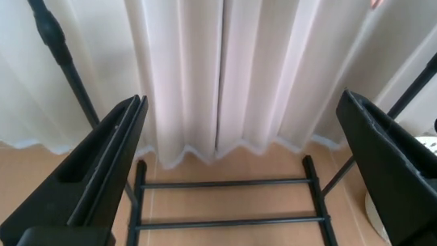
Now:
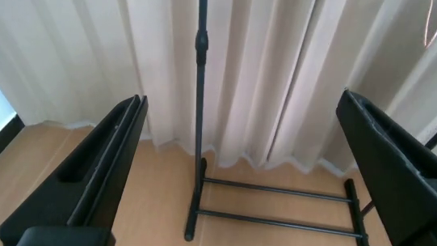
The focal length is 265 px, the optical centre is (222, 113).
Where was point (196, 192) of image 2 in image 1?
[135, 204]
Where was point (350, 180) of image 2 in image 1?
[308, 157]
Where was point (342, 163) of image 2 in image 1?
[298, 138]
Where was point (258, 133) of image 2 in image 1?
[197, 124]
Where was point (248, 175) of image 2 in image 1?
[196, 171]
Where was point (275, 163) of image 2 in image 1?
[225, 151]
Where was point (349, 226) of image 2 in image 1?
[310, 209]
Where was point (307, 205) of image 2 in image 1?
[264, 194]
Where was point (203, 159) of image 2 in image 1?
[141, 163]
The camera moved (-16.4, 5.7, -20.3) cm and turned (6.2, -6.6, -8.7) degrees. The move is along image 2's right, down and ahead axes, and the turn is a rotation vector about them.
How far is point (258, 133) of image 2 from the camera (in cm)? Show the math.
Same point in image 1: (197, 124)
Lens distortion: small
Without the rotation = (197, 124) rotated by (-6.2, 6.6, 8.7) degrees = (224, 151)
Parallax in x = 224 − 258 = -34 px
Pixels from centre = 224 − 222 = 2 px
Depth = (focal length × move right − pixels from centre × move ahead) ÷ parallax = (265 × (-16.4) − 2 × (-20.3)) ÷ (-34) = (-4346 − (-40.6)) ÷ (-34) = -4305.4 ÷ (-34) = 126.6 cm
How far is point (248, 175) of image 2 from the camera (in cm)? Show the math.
Same point in image 1: (196, 171)
Lens distortion: small
Without the rotation = (196, 171) rotated by (-6.2, 6.6, 8.7) degrees = (215, 199)
Parallax in x = 215 − 248 = -33 px
Pixels from centre = 215 − 222 = -7 px
Depth = (focal length × move right − pixels from centre × move ahead) ÷ parallax = (265 × (-16.4) − (-7) × (-20.3)) ÷ (-33) = (-4346 − 142.1) ÷ (-33) = -4488.1 ÷ (-33) = 136.0 cm
